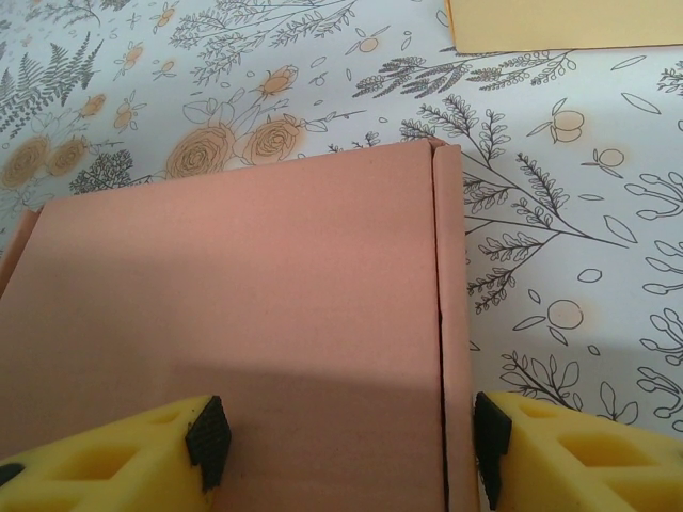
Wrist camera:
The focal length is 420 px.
Q: Would lining up on the box at (292, 288) mean heading right?
a: No
b: Yes
A: a: No
Q: Give me the range from the camera to the box at (292, 288).
a: 10.1 cm
b: 38.2 cm
c: 19.7 cm
d: 5.2 cm
A: a: 10.1 cm
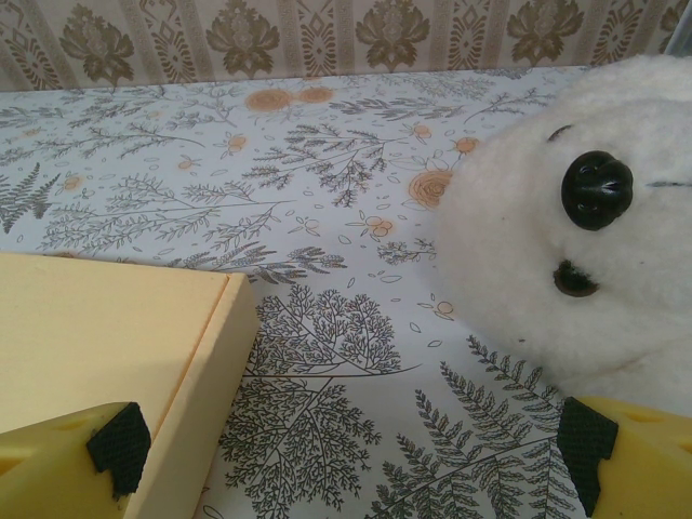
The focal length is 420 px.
Q: Would lining up on the yellow box at (94, 332) mean heading right?
a: Yes
b: No
A: b: No
Q: Give me the range from the camera to the yellow box at (94, 332).
a: 15.8 cm
b: 27.2 cm
A: a: 15.8 cm
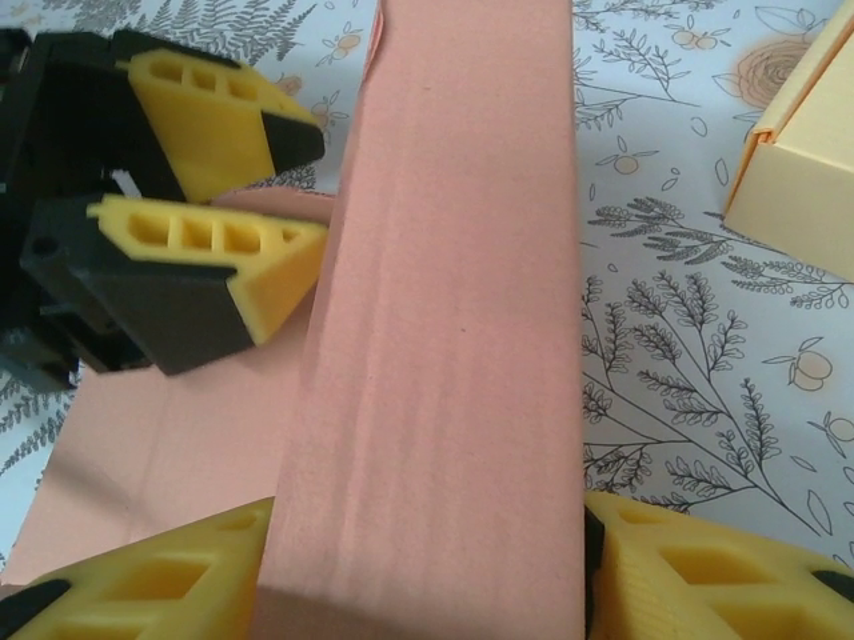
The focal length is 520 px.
Q: Would lining up on the yellow box at (790, 203) mean heading right?
a: Yes
b: No
A: a: Yes
Q: Give me the range from the camera to the paper box at (410, 427).
a: 15.9 cm
b: 23.5 cm
c: 10.8 cm
d: 7.3 cm
A: d: 7.3 cm
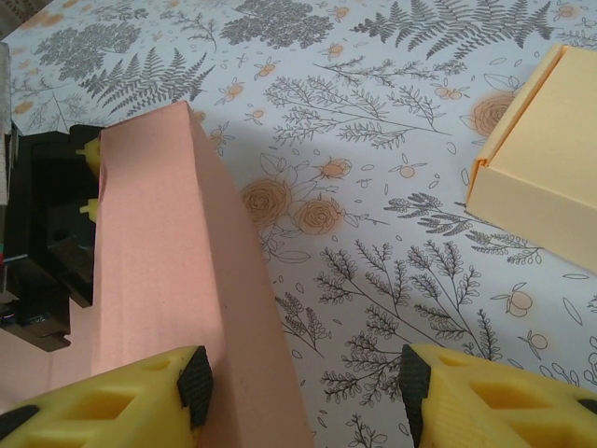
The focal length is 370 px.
Q: Would lining up on the paper box at (534, 179) mean heading right?
a: No
b: Yes
A: b: Yes
Q: Give me the range from the camera to the paper box at (534, 179).
a: 26.6 cm
b: 16.7 cm
A: b: 16.7 cm
